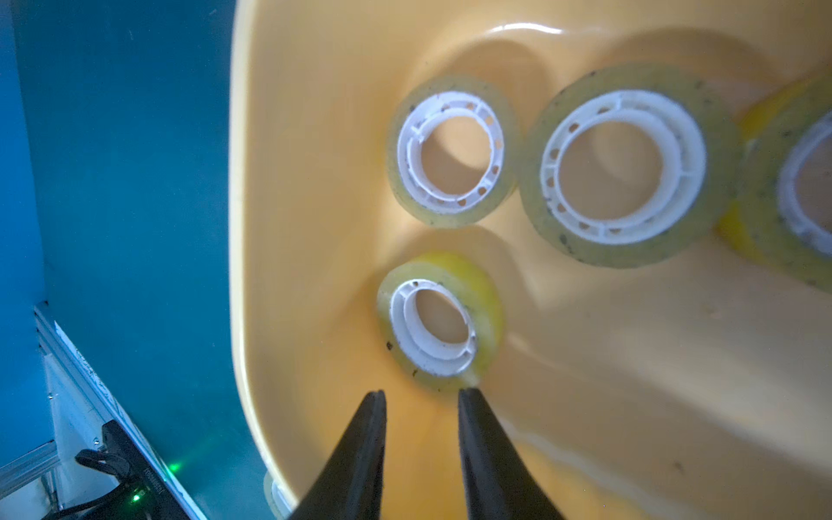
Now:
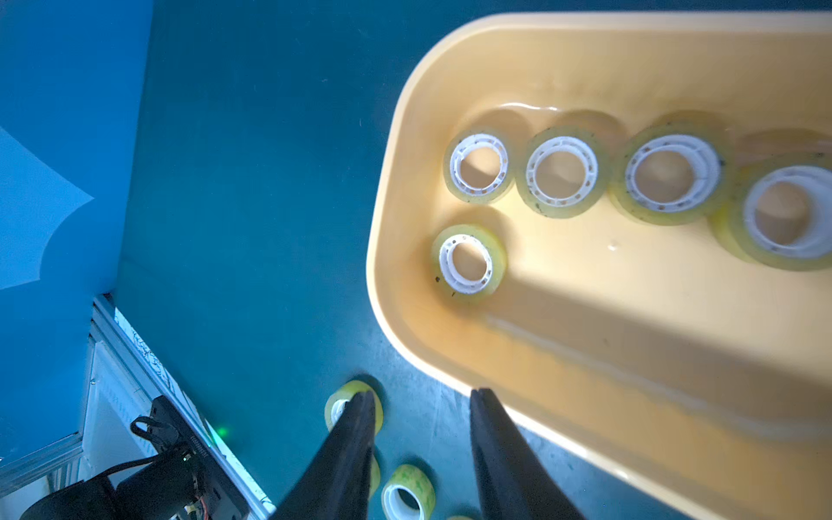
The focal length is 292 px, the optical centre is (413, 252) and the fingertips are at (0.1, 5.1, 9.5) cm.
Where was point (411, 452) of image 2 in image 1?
out of view
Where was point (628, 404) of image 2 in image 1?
out of view
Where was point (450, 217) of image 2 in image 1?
[410, 242]
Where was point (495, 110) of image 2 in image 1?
[480, 43]
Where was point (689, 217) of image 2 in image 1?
out of view
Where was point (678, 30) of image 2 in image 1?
out of view
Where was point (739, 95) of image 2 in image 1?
out of view
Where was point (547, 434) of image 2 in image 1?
out of view
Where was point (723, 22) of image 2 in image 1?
out of view
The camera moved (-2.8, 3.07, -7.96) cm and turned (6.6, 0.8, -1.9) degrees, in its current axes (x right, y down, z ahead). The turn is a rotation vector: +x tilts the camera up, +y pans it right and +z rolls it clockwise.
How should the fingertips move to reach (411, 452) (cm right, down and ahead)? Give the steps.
Same point in image 1: out of view, so can't triangulate
Depth ~ 23.7 cm
Right of the camera ~ -0.2 cm
Down from the camera ~ 15.2 cm
From the fingertips = (right, down, depth) - fingertips = (-0.2, 15.2, 23.7) - (0.1, 5.1, 9.5) = (-0.3, 10.1, 14.2) cm
Between the fingers? no
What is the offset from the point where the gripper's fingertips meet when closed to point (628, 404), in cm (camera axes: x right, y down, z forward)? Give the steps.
Same point in image 1: out of view, so can't triangulate
Depth ~ 16.0 cm
Right of the camera ~ 11.8 cm
Down from the camera ~ 7.8 cm
From the fingertips = (right, down, depth) - fingertips = (11.8, 7.8, 16.0) - (0.1, 5.1, 9.5) = (11.7, 2.7, 6.5) cm
Between the fingers? no
